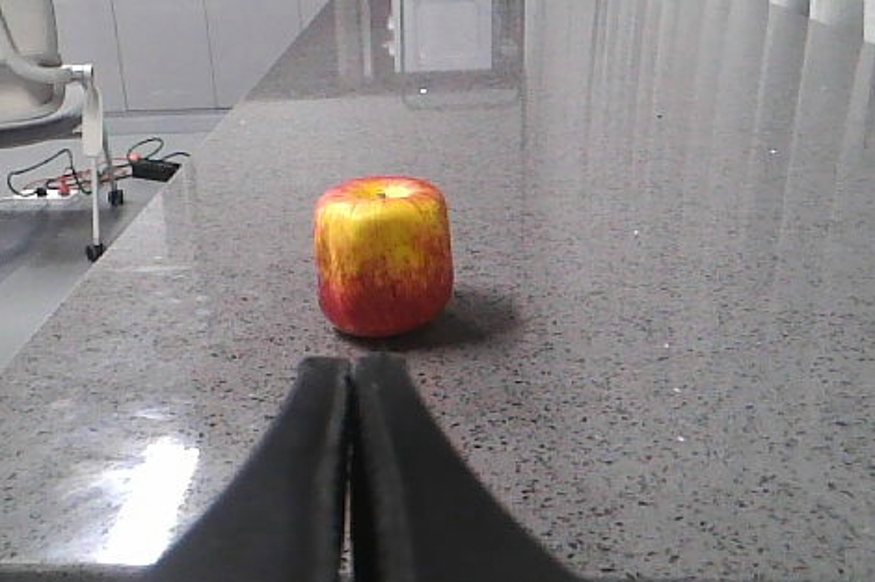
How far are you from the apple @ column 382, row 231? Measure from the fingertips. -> Around 27.6cm to the apple @ column 382, row 231.
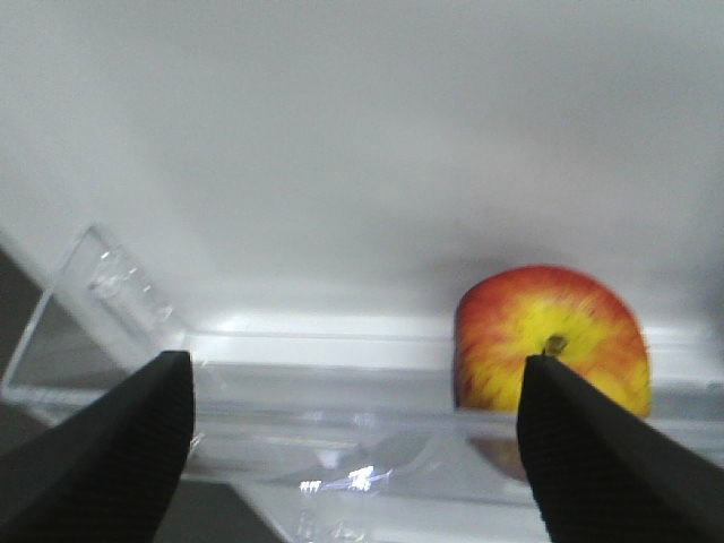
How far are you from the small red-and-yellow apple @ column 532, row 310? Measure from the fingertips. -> Around 9.1cm to the small red-and-yellow apple @ column 532, row 310.
